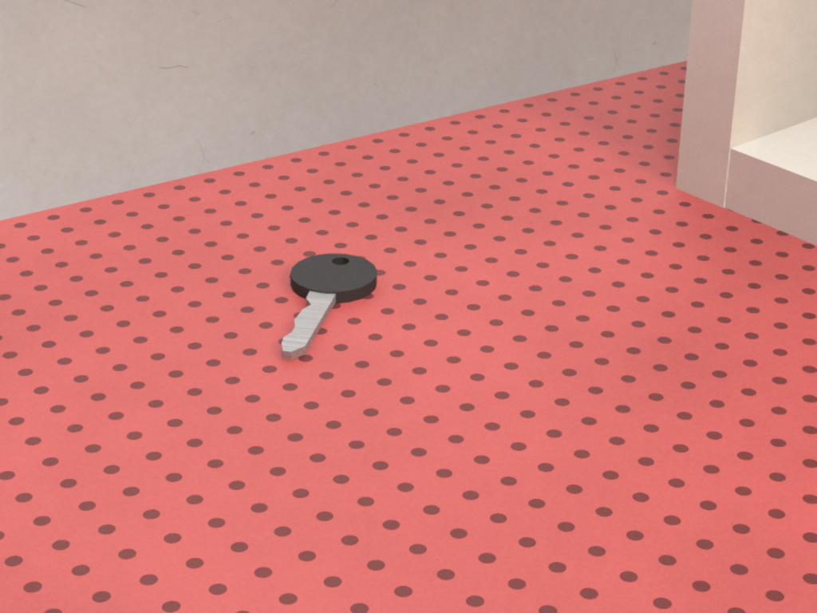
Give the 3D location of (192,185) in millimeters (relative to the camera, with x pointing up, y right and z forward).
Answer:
(31, -55, 419)

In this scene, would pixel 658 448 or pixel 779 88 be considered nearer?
pixel 658 448

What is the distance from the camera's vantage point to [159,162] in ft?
2.153

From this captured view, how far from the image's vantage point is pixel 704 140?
40.7cm

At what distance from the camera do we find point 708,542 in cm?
28.4

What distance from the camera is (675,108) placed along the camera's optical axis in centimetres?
47.0

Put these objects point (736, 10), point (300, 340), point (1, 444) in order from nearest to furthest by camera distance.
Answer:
point (1, 444)
point (300, 340)
point (736, 10)

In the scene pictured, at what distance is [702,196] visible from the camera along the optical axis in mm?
413

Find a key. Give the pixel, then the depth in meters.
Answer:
[325,291], 0.361 meters

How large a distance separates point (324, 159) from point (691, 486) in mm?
170

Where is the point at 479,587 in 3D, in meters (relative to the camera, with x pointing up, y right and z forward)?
(-0.046, 0.012, 0.273)

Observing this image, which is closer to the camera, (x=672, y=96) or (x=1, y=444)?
(x=1, y=444)

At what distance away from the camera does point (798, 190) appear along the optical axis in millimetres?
390

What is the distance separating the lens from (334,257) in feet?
1.233

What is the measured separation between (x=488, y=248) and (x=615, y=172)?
58 millimetres

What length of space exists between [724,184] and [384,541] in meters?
0.164

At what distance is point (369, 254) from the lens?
38.4 centimetres
